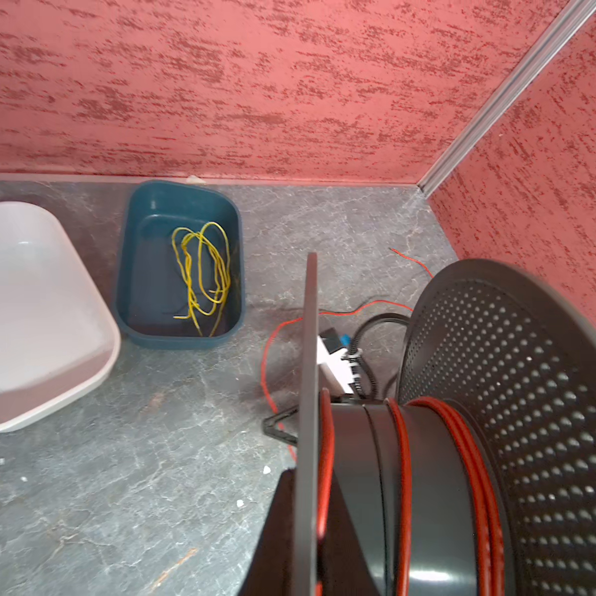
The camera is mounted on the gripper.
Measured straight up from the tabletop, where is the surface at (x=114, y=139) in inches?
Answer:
~2.2 inches.
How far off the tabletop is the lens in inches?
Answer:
~18.9 inches.
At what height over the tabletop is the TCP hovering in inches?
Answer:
~15.0 inches.
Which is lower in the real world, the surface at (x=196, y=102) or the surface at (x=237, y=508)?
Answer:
The surface at (x=237, y=508).
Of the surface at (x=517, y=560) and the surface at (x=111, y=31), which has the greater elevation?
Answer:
The surface at (x=517, y=560).
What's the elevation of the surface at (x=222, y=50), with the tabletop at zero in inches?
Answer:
~8.5 inches.
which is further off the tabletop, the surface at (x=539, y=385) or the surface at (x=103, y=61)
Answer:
The surface at (x=539, y=385).
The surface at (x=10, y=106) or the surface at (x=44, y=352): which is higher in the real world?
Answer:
The surface at (x=10, y=106).
